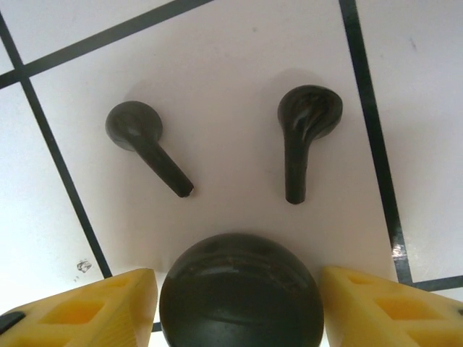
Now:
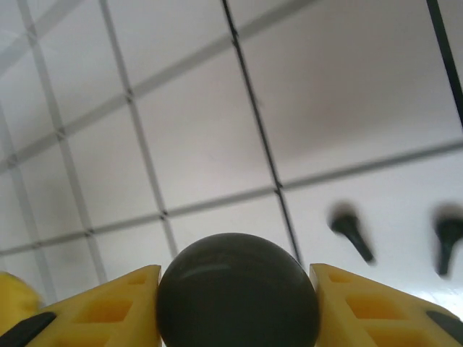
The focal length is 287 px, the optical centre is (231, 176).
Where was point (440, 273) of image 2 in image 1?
[290, 200]
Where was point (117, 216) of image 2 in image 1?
out of view
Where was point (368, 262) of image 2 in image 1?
[184, 194]
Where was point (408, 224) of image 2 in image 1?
[241, 117]
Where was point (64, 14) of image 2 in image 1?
out of view
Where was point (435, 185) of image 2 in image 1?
[280, 35]
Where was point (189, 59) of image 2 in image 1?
out of view
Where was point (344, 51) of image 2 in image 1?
out of view
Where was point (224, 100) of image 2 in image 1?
out of view
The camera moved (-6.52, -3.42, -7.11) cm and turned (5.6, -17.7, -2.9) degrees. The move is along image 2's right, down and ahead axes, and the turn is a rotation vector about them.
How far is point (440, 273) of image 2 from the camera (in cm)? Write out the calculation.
Same point in image 1: (290, 200)
Lens distortion: small
Without the rotation = (290, 200) rotated by (-5.6, 17.7, 2.9) degrees = (392, 239)
Disparity in x = 392 - 440 = -48 px
Pixels from centre = 392 - 231 = 161 px
Depth = (focal length * move right - pixels from centre * move ahead) / disparity = (287 * (-6.52) - 161 * (-7.11)) / (-48) = (-1871.24 - (-1144.71)) / (-48) = -726.53 / (-48) = 15.1 cm
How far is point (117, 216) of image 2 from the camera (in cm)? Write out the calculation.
Same point in image 1: out of view, so can't triangulate
Estimated depth ~ 25.6 cm
